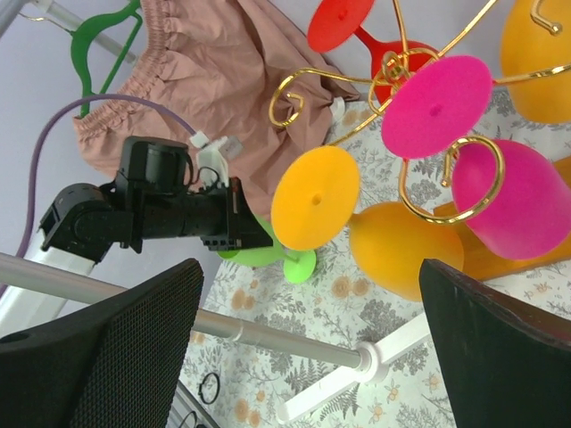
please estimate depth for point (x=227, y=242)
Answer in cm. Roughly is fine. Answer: 52
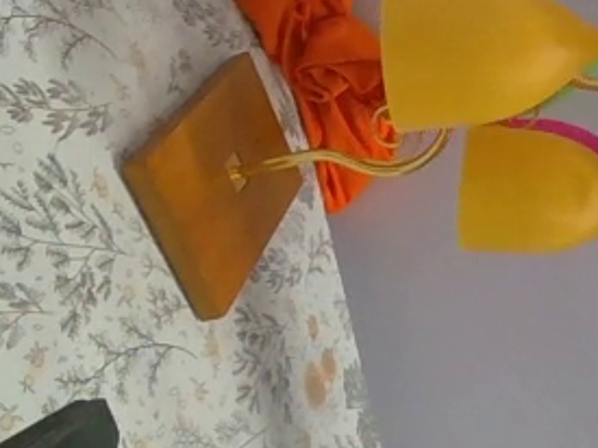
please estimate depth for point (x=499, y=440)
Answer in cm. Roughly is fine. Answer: 91
